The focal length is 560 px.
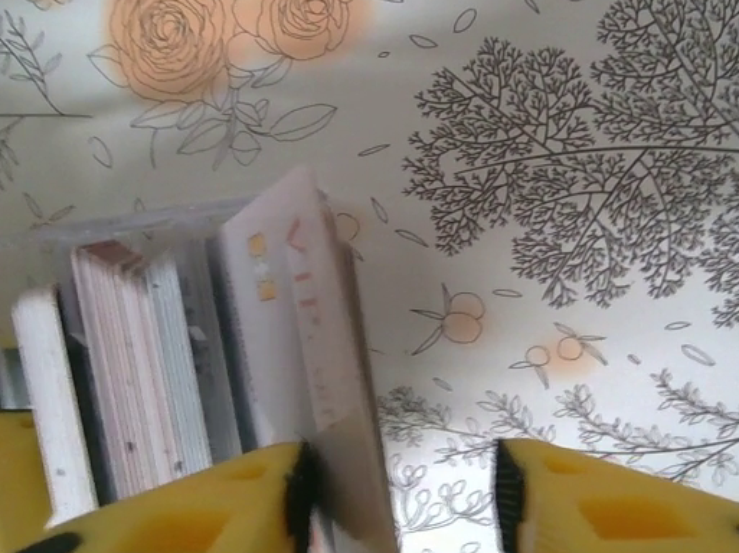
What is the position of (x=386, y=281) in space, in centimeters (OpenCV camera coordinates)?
(0.5, 0.1, 16.2)

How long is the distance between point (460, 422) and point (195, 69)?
0.13 meters

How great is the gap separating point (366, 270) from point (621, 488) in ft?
0.34

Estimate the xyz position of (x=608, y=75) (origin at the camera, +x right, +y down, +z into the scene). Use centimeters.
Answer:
(6.2, -5.2, 14.0)

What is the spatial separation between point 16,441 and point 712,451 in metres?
0.17

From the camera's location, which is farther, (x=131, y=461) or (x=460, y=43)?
(x=460, y=43)

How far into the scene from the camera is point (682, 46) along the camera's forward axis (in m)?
0.14

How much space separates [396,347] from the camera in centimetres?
16.5

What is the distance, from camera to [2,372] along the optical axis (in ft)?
0.58

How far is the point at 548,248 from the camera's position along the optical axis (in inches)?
5.94

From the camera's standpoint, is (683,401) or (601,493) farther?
(683,401)

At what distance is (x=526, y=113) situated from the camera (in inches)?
5.77

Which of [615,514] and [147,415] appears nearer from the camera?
[615,514]

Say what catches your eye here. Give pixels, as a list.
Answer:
- outermost white card (294, 324)

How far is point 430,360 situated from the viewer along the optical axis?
0.16 meters

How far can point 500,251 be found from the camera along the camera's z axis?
0.505ft

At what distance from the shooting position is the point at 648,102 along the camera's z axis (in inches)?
5.48

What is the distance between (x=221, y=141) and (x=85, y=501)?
0.10m
